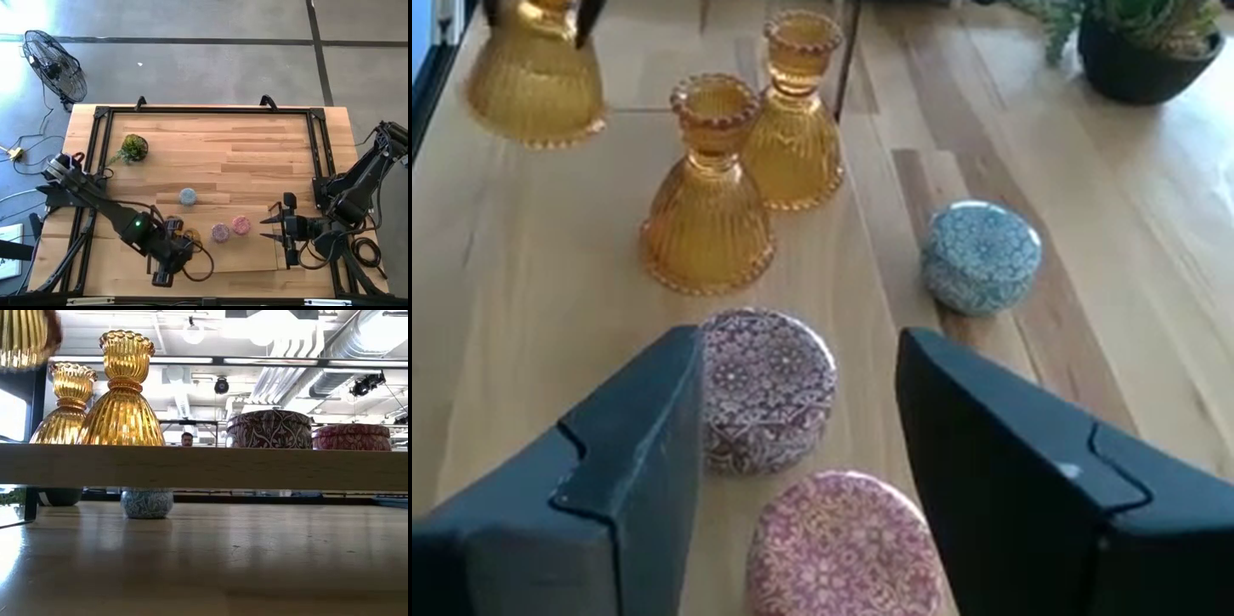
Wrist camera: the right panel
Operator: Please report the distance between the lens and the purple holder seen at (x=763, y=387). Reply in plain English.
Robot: The purple holder seen at (x=763, y=387) is at a depth of 28.6 cm.
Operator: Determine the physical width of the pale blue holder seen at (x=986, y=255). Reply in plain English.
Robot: Side to side, the width of the pale blue holder seen at (x=986, y=255) is about 6.0 cm.
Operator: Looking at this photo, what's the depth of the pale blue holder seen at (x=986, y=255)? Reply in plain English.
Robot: The distance between the lens and the pale blue holder seen at (x=986, y=255) is 40.7 cm.
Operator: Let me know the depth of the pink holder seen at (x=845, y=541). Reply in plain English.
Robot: Along the camera's viewing axis, the pink holder seen at (x=845, y=541) is 24.8 cm out.
